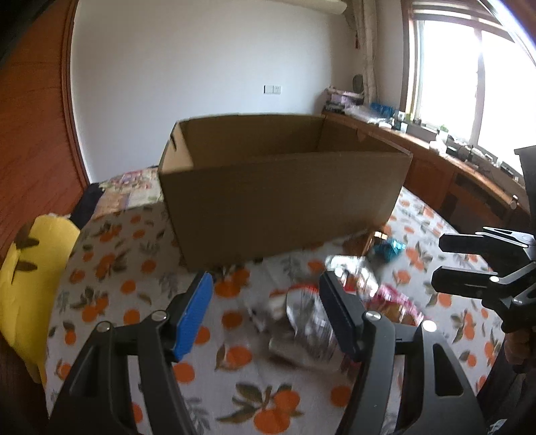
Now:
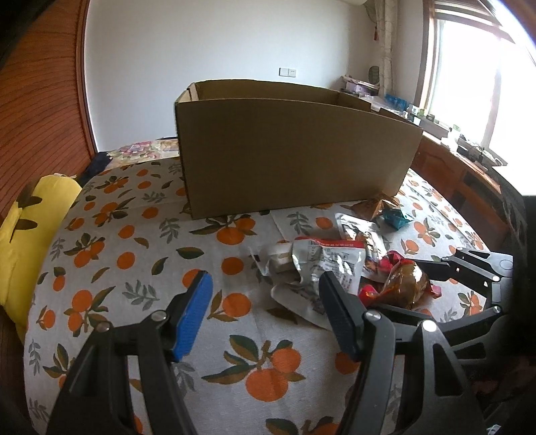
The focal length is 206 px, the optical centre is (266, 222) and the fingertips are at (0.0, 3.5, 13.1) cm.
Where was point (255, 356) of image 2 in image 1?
[259, 399]
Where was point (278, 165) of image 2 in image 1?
[265, 219]
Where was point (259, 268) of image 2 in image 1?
[256, 322]
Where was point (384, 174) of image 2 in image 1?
[374, 207]
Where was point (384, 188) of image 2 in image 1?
[374, 220]
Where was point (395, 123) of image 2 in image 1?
[381, 158]
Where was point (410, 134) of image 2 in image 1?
[397, 163]
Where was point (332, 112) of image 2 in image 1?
[316, 161]
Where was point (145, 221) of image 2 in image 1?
[144, 275]
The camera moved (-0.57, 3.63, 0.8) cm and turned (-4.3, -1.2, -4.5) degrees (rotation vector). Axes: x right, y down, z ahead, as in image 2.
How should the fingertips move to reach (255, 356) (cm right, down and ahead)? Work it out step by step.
Same point in image 1: (259, 399)
Lens distortion: too large to triangulate
Estimated depth ≈ 11.6 cm
Right of the camera ≈ -0.8 cm
Down from the camera ≈ 8.9 cm
Offset = (right, down, depth) − fingertips = (-0.8, 8.9, 11.6) − (0.0, 3.5, 13.1) = (-0.8, 5.4, -1.5) cm
If I closed now, would that point be between the fingertips? no
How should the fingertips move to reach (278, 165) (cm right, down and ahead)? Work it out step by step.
Same point in image 1: (265, 219)
Lens distortion: small
With the camera's turn undone = (265, 219) rotated by (4.3, 1.2, 4.5) degrees = (270, 204)
Disparity in y = 204 − 165 = 39 px
Pixels from centre = 204 − 222 = -18 px
Depth = (focal length × move down − pixels from centre × move ahead) / disparity = (206 × 3.63 − (-18) × 0.8) / 39 = (747.78 − (-14.4)) / 39 = 762.18 / 39 = 19.5 cm
Right of the camera = (x − centre x) × depth / focal length = (278 − 266) × 19.5 / 206 = 1.1 cm
Down from the camera = (y − centre y) × depth / focal length = (165 − 222) × 19.5 / 206 = -5.4 cm
Offset = (right, down, depth) − fingertips = (1.1, -5.4, 19.5) − (0.0, 3.5, 13.1) = (1.1, -8.9, 6.4) cm
If I closed now, would that point be between the fingertips? no
